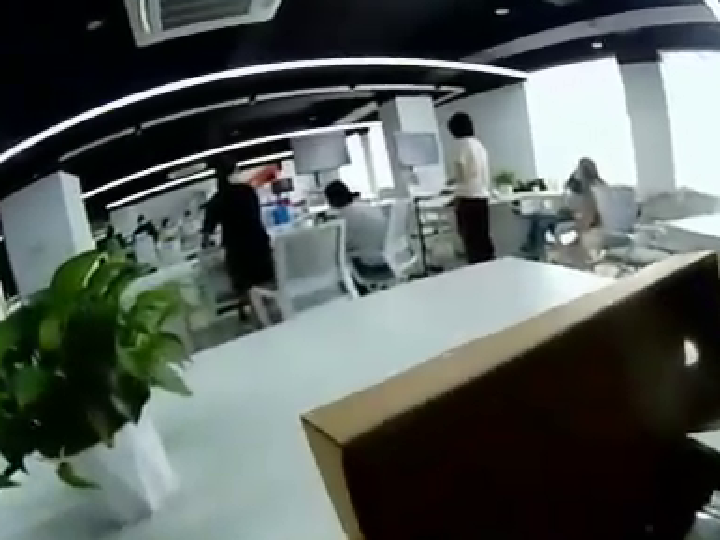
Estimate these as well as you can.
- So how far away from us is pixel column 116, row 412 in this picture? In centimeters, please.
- 35.6 centimeters.
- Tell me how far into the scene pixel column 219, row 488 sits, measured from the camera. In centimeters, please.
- 41.9 centimeters.
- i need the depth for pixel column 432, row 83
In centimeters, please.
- 529.5 centimeters.
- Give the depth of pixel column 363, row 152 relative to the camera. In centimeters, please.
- 612.3 centimeters.
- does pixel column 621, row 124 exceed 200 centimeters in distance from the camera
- Yep.
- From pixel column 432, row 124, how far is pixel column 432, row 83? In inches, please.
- 25.7 inches.
